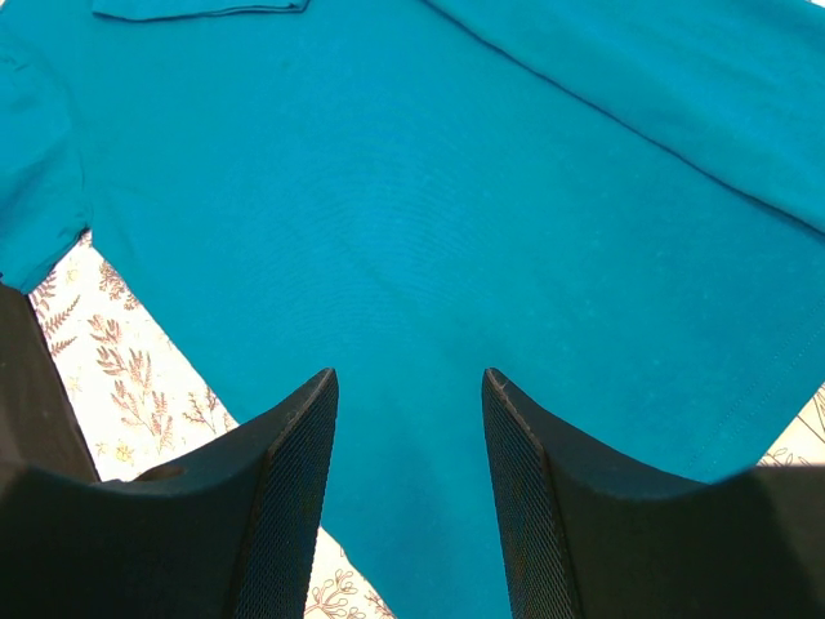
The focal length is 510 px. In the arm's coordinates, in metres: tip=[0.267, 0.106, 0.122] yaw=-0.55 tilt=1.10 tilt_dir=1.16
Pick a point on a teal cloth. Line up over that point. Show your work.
Teal cloth: pixel (351, 187)
Going straight down, the gripper lands at: (466, 397)
Gap right in the picture ≈ -0.065 m
Gap up in the picture ≈ 0.120 m
Picture right, in the arm's axes = (cos(yaw), sin(yaw)) = (cos(-0.55), sin(-0.55)) = (0.853, -0.523)
Picture up, in the arm's axes = (-sin(yaw), cos(yaw)) = (0.523, 0.853)
Move = gap right × picture right + gap up × picture up = -0.065 × (0.853, -0.523) + 0.120 × (0.523, 0.853) = (0.007, 0.136) m
Goal = tip + move = (0.267, 0.106) + (0.007, 0.136) = (0.274, 0.242) m
Length of the move = √(0.007² + 0.136²) = 0.136 m
Already lined up (within 0.02 m)? 0.136 ≥ 0.02, so no
